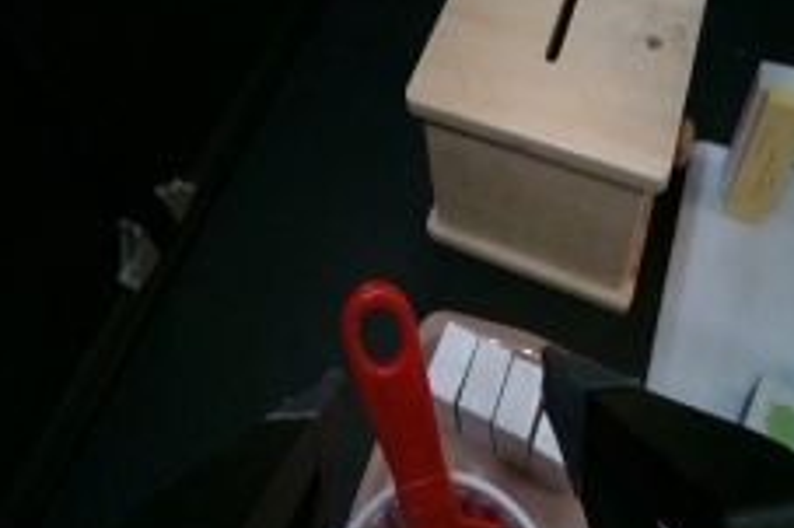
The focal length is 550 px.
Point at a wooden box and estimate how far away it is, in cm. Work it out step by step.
Pixel: (550, 85)
Opposite edges: (426, 55), (677, 131)
Apparent size = √((677 - 426)² + (131 - 55)²) = 262 px
True size ≈ 13.8 cm
Depth = focal length × true size / apparent size = 550 × 13.8 / 262 = 29.0 cm
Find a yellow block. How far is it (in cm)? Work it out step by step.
Pixel: (785, 117)
Opposite edges: (747, 145), (792, 164)
Apparent size = √((792 - 747)² + (164 - 145)²) = 49 px
True size ≈ 2.8 cm
Depth = focal length × true size / apparent size = 550 × 2.8 / 49 = 31.4 cm
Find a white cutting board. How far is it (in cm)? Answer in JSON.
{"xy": [785, 295], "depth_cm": 33.8}
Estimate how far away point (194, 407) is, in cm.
35.9
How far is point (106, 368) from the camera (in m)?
0.368
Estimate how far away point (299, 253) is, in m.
0.395
